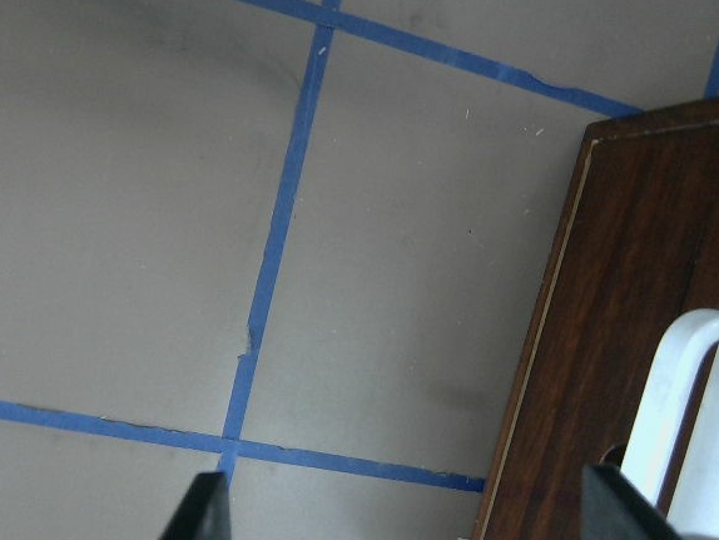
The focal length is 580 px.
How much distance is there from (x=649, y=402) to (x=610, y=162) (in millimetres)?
154

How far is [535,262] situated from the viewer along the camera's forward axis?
13.68 inches

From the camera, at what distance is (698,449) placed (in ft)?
0.68

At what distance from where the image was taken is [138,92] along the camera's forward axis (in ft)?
0.97

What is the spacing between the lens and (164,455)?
1.067 ft

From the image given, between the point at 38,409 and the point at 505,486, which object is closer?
the point at 38,409

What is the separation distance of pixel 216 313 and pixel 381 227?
10.4 cm

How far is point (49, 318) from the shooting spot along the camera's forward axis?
12.00 inches

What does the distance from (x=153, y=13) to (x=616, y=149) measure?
0.824 ft

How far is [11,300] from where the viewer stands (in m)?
0.30

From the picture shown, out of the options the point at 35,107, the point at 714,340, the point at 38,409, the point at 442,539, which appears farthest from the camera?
the point at 442,539

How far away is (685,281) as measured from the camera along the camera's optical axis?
9.46 inches

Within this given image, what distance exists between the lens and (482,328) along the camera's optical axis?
34.8 cm

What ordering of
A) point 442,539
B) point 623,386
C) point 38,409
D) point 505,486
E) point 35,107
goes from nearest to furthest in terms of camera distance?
point 623,386 → point 35,107 → point 38,409 → point 505,486 → point 442,539

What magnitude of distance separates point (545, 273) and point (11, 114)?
30.2cm

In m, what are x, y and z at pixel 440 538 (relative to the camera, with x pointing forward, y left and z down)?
(0.362, -0.050, 0.167)

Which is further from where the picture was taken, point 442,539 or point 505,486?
point 442,539

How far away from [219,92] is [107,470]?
8.47 inches

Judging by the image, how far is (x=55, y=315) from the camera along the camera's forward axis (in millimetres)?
305

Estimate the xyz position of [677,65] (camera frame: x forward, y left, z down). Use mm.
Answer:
(345, -191, -123)

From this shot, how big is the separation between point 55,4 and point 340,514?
0.32m

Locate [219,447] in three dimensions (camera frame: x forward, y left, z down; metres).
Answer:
(0.330, 0.079, 0.101)
